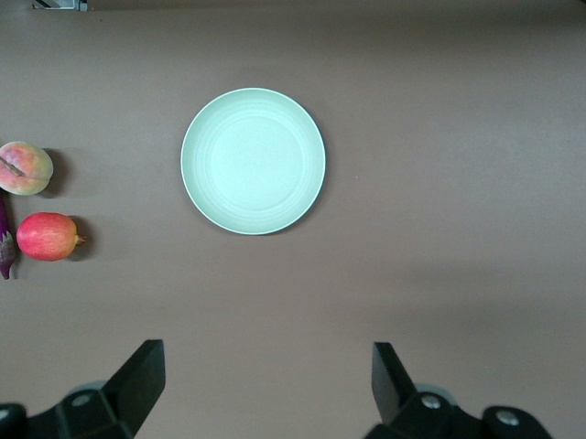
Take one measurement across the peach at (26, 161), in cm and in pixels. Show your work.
Physical size ≈ 7.8 cm
Endpoints: (26, 143), (26, 194)
Size in the image = 194 − 143 = 51 px
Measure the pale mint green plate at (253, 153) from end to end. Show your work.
Physical size ≈ 22.9 cm
Endpoints: (201, 110), (304, 213)
Size in the image = √((304 − 201)² + (213 − 110)²) = 146 px
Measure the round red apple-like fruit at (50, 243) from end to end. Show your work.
Physical size ≈ 7.5 cm
Endpoints: (50, 212), (50, 261)
Size in the image = 261 − 212 = 49 px
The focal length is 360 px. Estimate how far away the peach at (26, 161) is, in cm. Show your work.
Distance = focal length × physical size ÷ size in the image = 360 × 7.8 ÷ 51 = 55.1 cm
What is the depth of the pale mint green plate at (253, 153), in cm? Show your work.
Distance = focal length × physical size ÷ size in the image = 360 × 22.9 ÷ 146 = 56.5 cm
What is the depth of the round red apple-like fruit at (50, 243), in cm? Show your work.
Distance = focal length × physical size ÷ size in the image = 360 × 7.5 ÷ 49 = 55.1 cm
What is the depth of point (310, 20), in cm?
55.5
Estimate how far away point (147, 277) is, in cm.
59.9
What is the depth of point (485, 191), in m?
0.561
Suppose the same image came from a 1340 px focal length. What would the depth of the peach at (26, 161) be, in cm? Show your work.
Distance = focal length × physical size ÷ size in the image = 1340 × 7.8 ÷ 51 = 204.9 cm
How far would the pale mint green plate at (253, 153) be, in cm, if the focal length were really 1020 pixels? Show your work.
Distance = focal length × physical size ÷ size in the image = 1020 × 22.9 ÷ 146 = 160.0 cm
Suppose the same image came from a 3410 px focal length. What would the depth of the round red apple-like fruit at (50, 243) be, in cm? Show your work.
Distance = focal length × physical size ÷ size in the image = 3410 × 7.5 ÷ 49 = 521.9 cm
